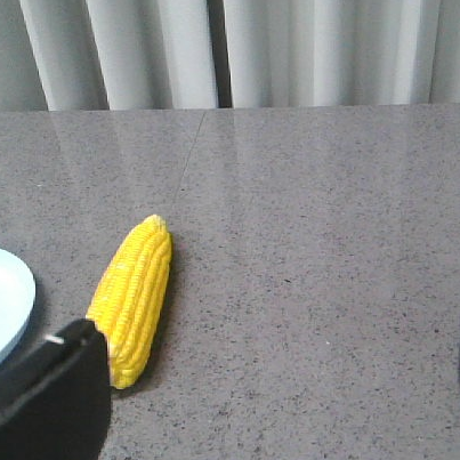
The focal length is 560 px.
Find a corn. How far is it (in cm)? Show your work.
Position in the image: (124, 311)
Edge pixels: (96, 290), (160, 308)
Span in pixels = √((160 - 96)² + (308 - 290)²) = 66 px
True span ≈ 4.8 cm
Distance from the camera = focal length · true span / span in pixels = 560 · 4.8 / 66 = 40.7 cm
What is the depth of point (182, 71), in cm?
77.6
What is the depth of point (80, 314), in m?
0.453
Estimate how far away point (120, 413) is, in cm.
37.5
